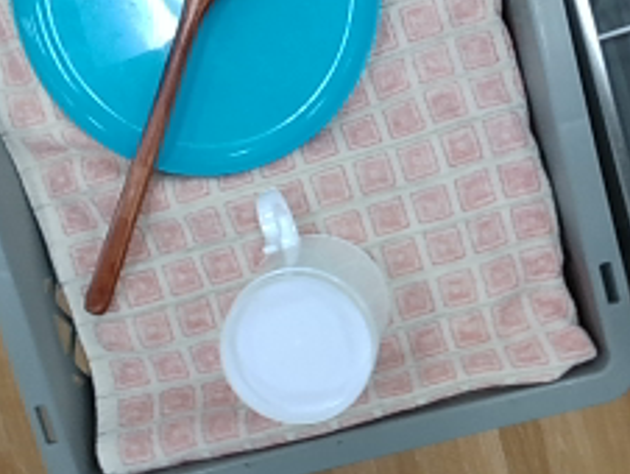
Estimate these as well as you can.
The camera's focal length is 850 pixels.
Compared with the point at (360, 377), the point at (436, 146) is farther from the lens by 6.6cm.
The camera sees the point at (444, 9) at a depth of 40.9cm.
Looking through the camera, the point at (341, 15) is about 40.7cm away.
Measured in 3D, the distance from the point at (341, 15) to the point at (452, 204) is 10.6cm.
The range from the camera to the point at (452, 204) is 42.2cm.
